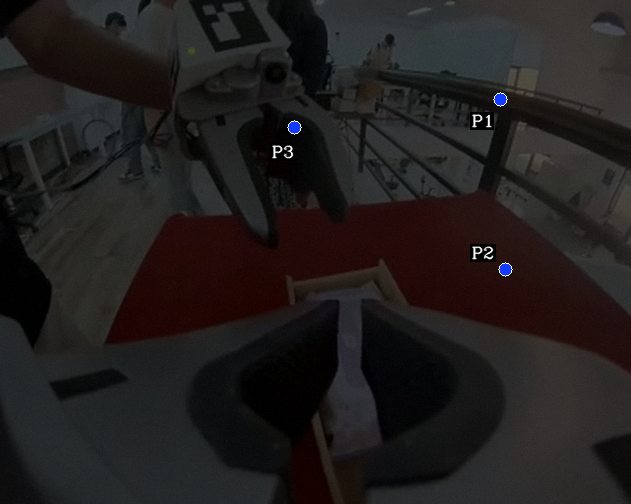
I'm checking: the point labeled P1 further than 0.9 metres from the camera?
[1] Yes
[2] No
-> [2]
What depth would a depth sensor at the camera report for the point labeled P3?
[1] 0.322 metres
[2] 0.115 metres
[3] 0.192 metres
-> [3]
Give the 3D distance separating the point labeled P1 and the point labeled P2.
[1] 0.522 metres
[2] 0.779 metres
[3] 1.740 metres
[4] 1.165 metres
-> [1]
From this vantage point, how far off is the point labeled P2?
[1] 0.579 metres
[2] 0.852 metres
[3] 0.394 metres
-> [3]
